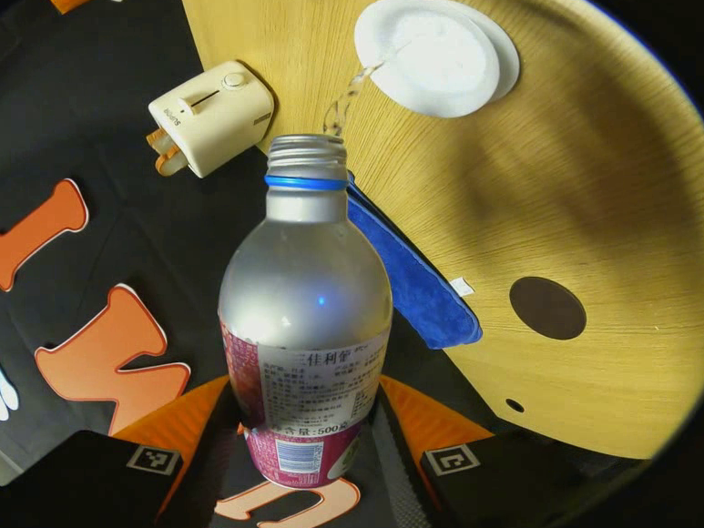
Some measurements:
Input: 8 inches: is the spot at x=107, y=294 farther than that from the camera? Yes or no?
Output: yes
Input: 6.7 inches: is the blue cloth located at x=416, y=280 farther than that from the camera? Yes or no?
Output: yes
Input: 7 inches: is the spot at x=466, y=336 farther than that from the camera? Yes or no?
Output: yes
